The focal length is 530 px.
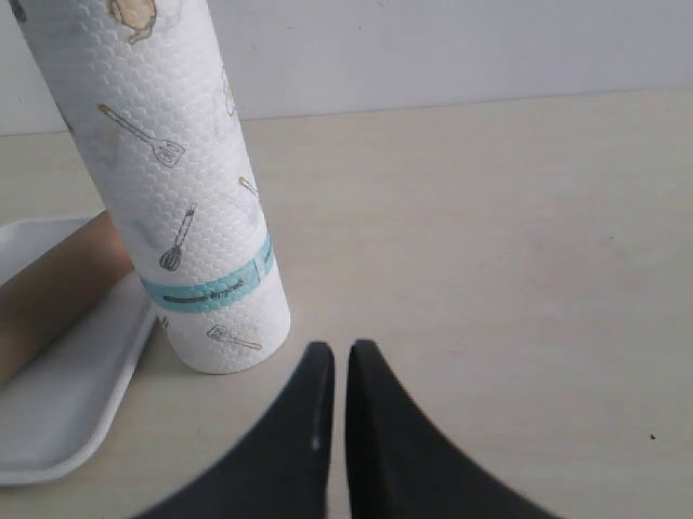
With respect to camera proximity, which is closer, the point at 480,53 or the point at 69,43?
the point at 69,43

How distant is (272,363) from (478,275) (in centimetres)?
16.4

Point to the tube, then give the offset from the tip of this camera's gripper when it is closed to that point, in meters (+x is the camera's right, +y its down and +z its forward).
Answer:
(53, 291), offset (-0.202, 0.006, 0.254)

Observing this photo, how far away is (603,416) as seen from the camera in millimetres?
294

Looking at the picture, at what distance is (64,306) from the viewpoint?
0.377 m

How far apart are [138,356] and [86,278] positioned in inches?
3.14

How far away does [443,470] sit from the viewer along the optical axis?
7.0cm

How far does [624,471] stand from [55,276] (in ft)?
1.220

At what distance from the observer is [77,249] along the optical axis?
400 mm

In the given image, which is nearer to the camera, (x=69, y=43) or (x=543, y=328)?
(x=69, y=43)

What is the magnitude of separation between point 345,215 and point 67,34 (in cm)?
29.6

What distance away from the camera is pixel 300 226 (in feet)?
1.558

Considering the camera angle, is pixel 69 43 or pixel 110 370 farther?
pixel 110 370

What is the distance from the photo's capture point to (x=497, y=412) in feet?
0.992

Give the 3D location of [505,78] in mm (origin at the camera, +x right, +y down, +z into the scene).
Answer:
(191, -189, 640)

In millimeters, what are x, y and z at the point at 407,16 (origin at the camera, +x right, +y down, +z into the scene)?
(70, -247, 601)

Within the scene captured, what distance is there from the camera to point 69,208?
53.8 cm

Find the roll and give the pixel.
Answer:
(184, 185)

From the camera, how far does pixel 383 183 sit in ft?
1.712
